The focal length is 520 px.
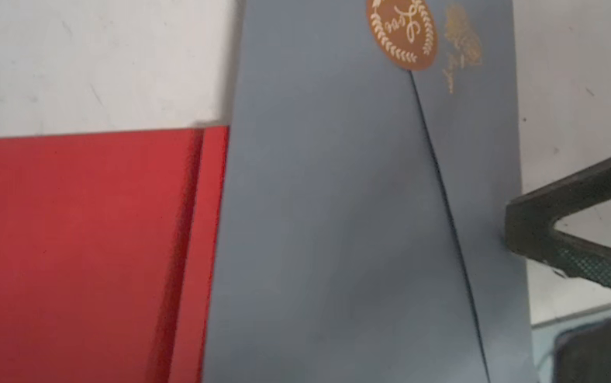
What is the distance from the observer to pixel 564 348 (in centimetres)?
10.5

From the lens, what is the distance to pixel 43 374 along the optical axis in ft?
0.34

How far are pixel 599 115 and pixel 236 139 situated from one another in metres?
0.17

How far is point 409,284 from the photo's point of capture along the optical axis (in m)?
0.15

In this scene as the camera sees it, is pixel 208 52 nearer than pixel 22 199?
No

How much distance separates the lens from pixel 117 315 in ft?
0.37

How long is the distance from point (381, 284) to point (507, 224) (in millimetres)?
50

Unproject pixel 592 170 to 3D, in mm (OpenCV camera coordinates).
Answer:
(87, -6, 160)

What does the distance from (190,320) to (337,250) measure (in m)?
0.04

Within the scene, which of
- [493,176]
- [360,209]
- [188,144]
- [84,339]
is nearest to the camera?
[84,339]

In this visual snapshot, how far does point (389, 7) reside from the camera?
0.574 ft

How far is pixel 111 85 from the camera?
12.3cm

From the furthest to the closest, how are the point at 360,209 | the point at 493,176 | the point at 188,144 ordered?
the point at 493,176 > the point at 360,209 > the point at 188,144

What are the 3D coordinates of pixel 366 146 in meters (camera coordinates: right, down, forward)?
(0.019, -0.012, 0.157)

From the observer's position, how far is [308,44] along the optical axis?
155 millimetres

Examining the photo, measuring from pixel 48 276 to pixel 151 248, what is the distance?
0.073 ft

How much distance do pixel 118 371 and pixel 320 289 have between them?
0.177 feet

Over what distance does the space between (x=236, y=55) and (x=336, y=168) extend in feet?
0.13

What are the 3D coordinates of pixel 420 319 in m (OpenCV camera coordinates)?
(0.034, 0.035, 0.153)

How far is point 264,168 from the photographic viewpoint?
0.14 meters

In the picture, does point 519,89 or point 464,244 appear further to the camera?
point 519,89

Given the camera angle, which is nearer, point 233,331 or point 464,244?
point 233,331

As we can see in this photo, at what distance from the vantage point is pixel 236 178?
13.4cm
